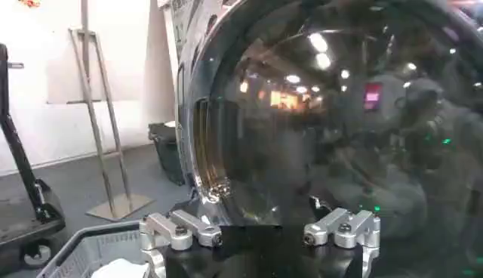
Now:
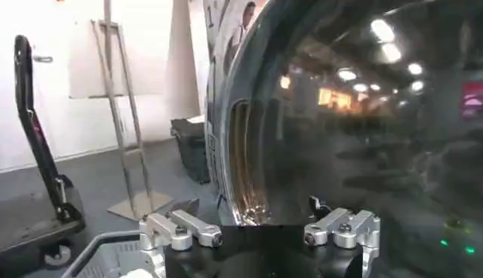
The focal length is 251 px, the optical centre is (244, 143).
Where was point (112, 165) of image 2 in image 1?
[91, 171]
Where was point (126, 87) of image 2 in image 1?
[104, 92]
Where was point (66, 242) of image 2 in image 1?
[46, 241]
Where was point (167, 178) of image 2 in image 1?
[146, 181]
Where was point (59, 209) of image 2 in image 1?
[39, 209]
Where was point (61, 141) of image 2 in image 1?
[39, 148]
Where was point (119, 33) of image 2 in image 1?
[96, 41]
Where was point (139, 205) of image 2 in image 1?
[119, 206]
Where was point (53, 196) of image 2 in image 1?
[32, 196]
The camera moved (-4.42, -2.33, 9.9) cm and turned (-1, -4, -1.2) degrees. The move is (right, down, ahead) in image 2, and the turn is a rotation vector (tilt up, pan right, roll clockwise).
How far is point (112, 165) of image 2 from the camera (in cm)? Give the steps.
Match in image 1: (91, 171)
Lens distortion: small
With the camera's turn undone = (91, 171) rotated by (1, 4, 1.2) degrees = (114, 163)
Shift in x = 114 − 112 = 2 px, too small to triangulate
Estimated depth ≈ 242.1 cm
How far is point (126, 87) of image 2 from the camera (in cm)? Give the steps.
Match in image 1: (104, 92)
Lens distortion: small
With the camera's turn undone = (104, 92) rotated by (1, 4, 1.2) degrees = (127, 87)
Shift in x = 127 − 126 = 1 px, too small to triangulate
Estimated depth ≈ 135.6 cm
